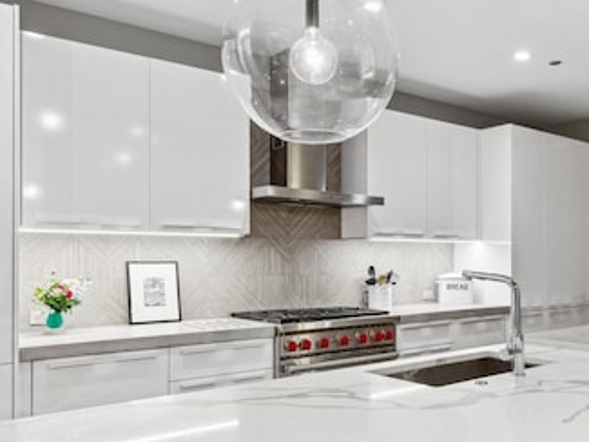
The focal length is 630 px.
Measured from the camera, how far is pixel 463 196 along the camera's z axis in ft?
15.2

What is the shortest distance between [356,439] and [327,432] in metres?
0.08

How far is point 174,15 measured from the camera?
3.40 meters

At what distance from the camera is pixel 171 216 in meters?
3.39

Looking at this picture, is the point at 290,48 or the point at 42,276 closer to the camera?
the point at 290,48

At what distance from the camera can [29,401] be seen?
2.77 meters

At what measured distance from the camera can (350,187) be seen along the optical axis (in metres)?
4.25

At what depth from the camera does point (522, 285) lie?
178 inches

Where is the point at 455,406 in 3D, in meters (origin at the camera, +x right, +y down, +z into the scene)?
(0.40, 0.46, 1.52)

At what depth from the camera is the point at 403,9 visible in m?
3.13

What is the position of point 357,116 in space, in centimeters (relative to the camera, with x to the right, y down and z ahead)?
(14, -23, 141)

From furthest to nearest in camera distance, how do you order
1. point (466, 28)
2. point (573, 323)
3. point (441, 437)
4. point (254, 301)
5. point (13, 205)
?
point (573, 323)
point (254, 301)
point (466, 28)
point (13, 205)
point (441, 437)

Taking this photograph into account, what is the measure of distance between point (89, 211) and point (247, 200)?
2.72 feet

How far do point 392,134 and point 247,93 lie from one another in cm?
298

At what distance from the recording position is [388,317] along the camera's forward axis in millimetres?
3775

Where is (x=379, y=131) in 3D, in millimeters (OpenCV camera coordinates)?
(576, -596, 4191)

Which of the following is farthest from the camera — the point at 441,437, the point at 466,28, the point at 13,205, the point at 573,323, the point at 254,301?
the point at 573,323

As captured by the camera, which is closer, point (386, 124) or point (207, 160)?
point (207, 160)

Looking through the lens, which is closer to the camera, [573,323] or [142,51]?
[142,51]

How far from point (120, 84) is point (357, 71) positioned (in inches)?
86.8

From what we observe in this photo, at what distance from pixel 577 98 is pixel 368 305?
2.28m

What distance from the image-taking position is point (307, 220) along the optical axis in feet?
13.8

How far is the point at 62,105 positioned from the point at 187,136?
23.8 inches
